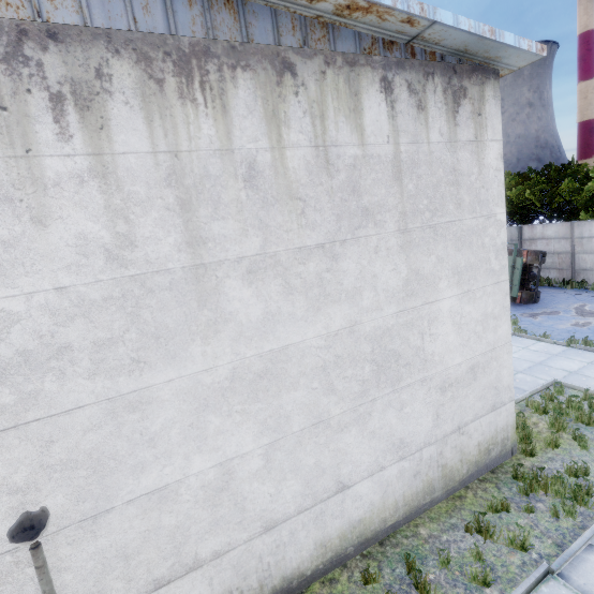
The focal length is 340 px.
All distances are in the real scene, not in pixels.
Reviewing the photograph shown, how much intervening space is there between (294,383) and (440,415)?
3281mm

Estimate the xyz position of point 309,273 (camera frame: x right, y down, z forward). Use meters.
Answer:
(0.17, -0.35, 5.04)

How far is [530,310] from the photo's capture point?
57.4 feet

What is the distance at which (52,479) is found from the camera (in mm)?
3823

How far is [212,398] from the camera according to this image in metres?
4.57

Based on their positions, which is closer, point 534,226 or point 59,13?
point 59,13

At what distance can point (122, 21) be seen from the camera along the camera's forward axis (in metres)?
3.60

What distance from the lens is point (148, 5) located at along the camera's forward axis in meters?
3.69

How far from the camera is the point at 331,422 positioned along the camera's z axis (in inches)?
217

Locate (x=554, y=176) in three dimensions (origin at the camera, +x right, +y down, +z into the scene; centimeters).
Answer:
(1729, -816, 2340)

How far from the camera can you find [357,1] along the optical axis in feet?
14.2

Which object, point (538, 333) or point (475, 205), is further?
point (538, 333)

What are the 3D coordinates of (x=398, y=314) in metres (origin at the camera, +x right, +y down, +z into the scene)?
(1.71, 0.29, 5.92)

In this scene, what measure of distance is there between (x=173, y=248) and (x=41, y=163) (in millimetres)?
1559

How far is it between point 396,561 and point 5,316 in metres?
6.67

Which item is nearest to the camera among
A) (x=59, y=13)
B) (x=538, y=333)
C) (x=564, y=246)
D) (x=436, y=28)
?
(x=59, y=13)

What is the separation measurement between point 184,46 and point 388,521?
7.94 meters

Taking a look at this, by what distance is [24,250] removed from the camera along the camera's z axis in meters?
3.45

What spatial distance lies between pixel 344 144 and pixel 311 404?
156 inches

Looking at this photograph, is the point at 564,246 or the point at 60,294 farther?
the point at 564,246

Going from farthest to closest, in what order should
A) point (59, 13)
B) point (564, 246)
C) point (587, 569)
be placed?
point (564, 246) → point (587, 569) → point (59, 13)

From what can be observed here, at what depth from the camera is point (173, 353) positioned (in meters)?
4.27

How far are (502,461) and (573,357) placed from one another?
6701 mm
